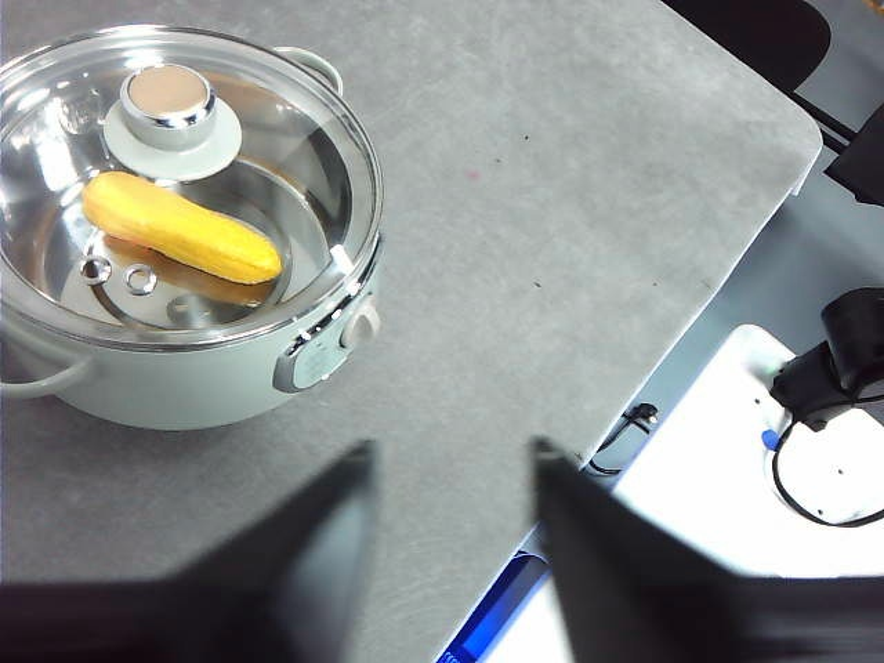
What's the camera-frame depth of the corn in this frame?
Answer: about 15.9 in
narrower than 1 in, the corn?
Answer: no
